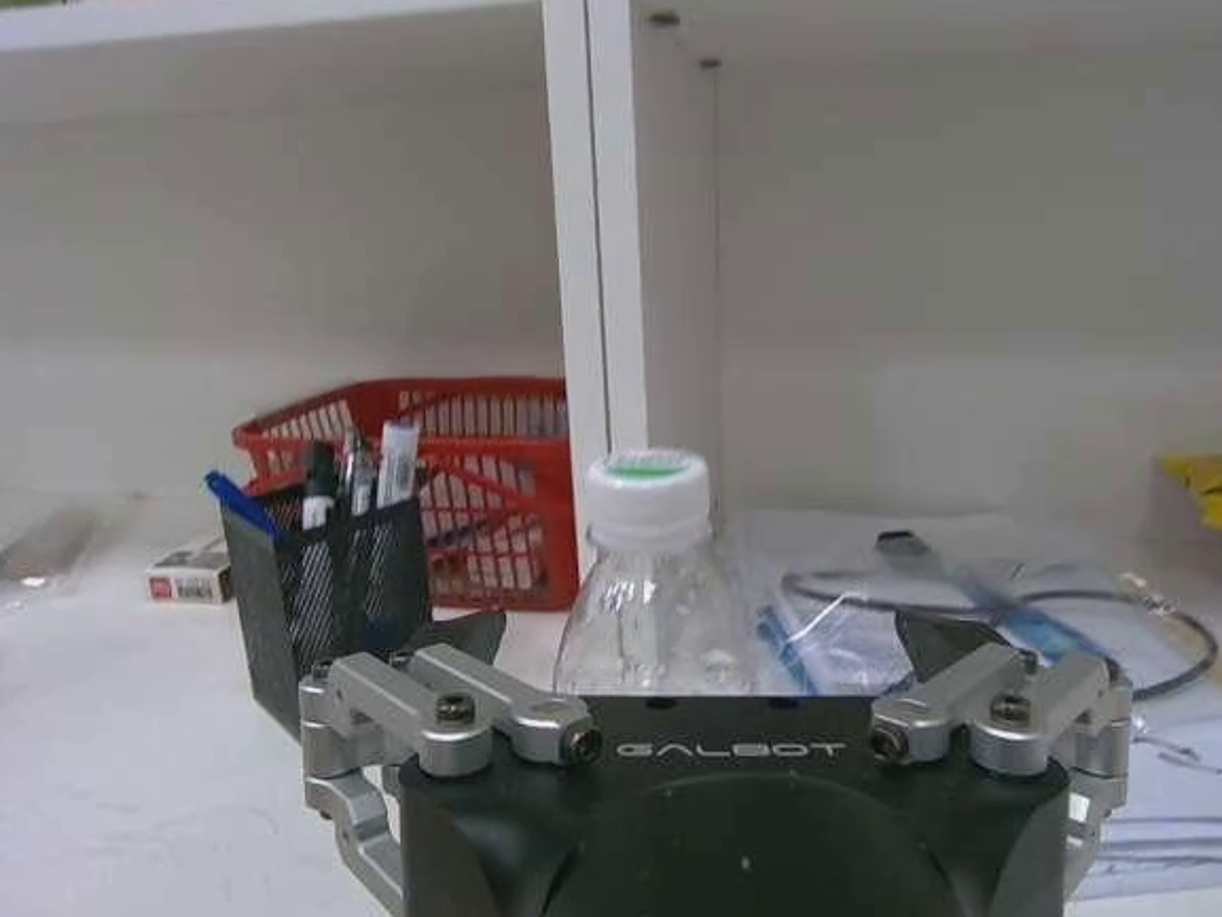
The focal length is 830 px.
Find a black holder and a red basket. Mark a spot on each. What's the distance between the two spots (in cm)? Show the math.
Black holder: at (329, 591), depth ~ 38.0 cm
Red basket: at (498, 528), depth ~ 49.4 cm
Offset across the image ~ 5.8 cm
Depth offset = 49.4 - 38.0 = 11.4 cm
Distance = sqrt(offset across the image**2 + depth offset**2) = sqrt(5.8**2 + 11.4**2) = 12.8 cm
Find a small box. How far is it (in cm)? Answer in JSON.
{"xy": [193, 574], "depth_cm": 54.0}
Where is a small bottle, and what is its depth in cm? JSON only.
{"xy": [655, 623], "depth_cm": 21.1}
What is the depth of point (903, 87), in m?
0.54
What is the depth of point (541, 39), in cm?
42.3
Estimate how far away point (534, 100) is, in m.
0.59
